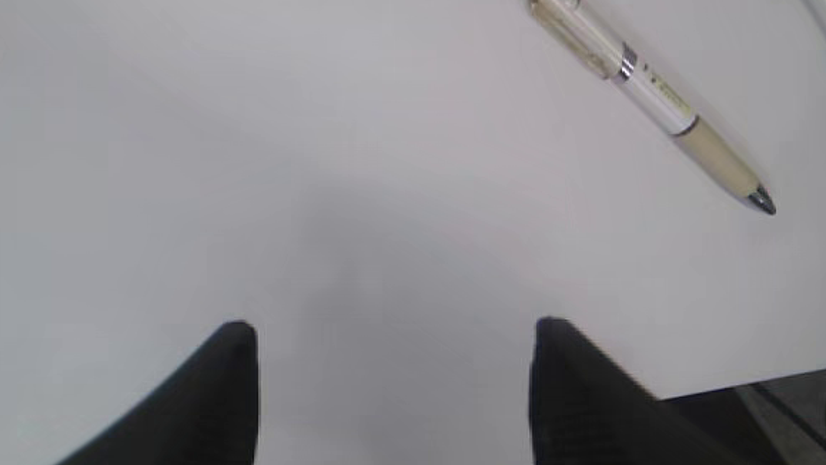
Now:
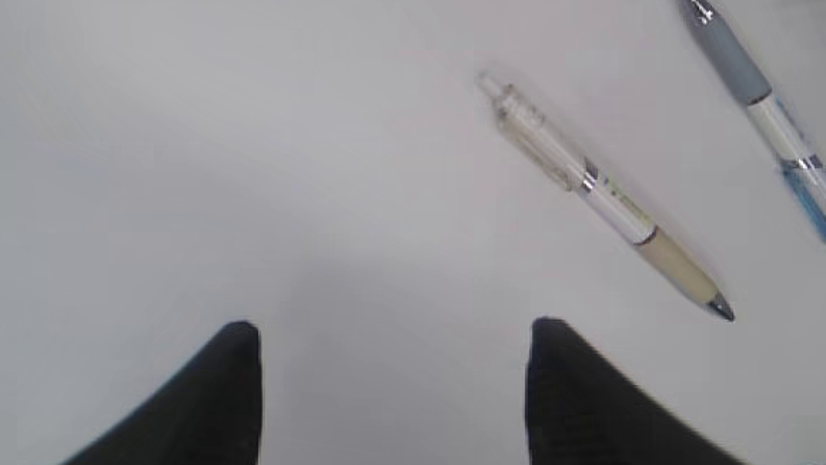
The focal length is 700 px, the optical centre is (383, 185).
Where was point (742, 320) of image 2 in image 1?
[784, 212]
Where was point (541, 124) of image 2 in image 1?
[577, 6]
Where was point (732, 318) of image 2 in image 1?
[773, 212]
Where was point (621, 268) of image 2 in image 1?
[657, 161]
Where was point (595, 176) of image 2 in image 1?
[634, 62]
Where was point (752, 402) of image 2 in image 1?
[789, 298]
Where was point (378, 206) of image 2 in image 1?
[403, 97]
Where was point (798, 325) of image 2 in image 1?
out of view
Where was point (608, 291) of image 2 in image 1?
[643, 185]
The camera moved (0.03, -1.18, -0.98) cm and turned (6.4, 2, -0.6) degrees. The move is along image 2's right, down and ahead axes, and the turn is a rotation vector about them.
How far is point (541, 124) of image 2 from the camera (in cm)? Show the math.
Match in image 1: (577, 6)
Lens distortion: small
Corrected for the turn = (577, 6) rotated by (-6.4, -2, 0.6) degrees = (548, 90)
Parallax in y = 90 - 124 = -34 px
Pixels from centre = 90 - 185 = -95 px
Depth = (focal length · move down - pixels from centre · move ahead) / parallax = (700 · (-1.18) - (-95) · (-0.98)) / (-34) = (-826 - 93.1) / (-34) = -919.1 / (-34) = 27.0 cm
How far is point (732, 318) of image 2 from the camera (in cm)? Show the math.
Match in image 1: (773, 212)
Lens distortion: small
Corrected for the turn = (773, 212) rotated by (-6.4, -2, 0.6) degrees = (745, 294)
Parallax in y = 294 - 318 = -24 px
Pixels from centre = 294 - 185 = 109 px
Depth = (focal length · move down - pixels from centre · move ahead) / parallax = (700 · (-1.18) - 109 · (-0.98)) / (-24) = (-826 - (-106.82)) / (-24) = -719.18 / (-24) = 30.0 cm
